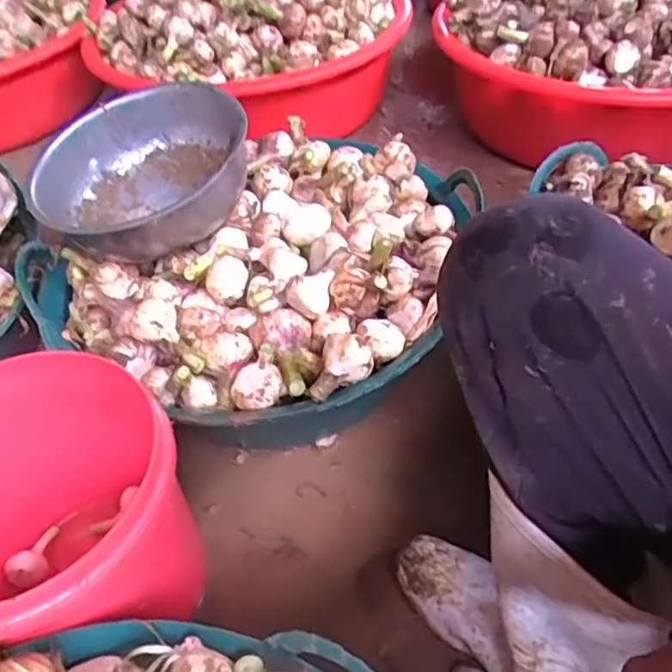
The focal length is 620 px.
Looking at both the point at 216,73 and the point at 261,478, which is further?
the point at 216,73

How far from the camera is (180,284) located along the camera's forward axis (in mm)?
738

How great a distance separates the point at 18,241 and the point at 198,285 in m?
0.30

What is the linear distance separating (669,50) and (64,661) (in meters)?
1.12

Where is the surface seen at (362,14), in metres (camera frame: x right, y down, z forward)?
(0.049, -0.598, 1.161)

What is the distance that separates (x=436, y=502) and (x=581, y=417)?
439mm

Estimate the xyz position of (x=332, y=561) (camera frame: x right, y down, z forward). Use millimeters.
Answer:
(-4, 251, 694)

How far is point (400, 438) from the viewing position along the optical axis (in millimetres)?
791

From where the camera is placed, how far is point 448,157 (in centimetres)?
126.1

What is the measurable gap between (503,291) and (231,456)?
522 mm

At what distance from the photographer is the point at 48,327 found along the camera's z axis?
709mm

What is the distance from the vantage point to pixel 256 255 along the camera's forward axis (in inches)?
28.66

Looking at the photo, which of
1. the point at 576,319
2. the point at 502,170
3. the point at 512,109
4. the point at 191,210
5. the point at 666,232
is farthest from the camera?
the point at 502,170

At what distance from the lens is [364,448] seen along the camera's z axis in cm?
78.5

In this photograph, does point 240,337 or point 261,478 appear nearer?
point 240,337

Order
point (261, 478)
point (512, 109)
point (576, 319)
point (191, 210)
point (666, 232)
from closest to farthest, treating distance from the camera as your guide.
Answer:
1. point (576, 319)
2. point (666, 232)
3. point (191, 210)
4. point (261, 478)
5. point (512, 109)

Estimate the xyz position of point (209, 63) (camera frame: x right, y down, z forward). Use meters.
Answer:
(-0.220, -0.474, 1.086)

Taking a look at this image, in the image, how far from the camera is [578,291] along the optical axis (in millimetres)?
330

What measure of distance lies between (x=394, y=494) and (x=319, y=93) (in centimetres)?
72.5

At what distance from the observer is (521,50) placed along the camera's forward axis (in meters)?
1.02

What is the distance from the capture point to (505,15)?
1.05m

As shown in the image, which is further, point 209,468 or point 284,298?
point 209,468

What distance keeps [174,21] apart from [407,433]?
2.630 ft
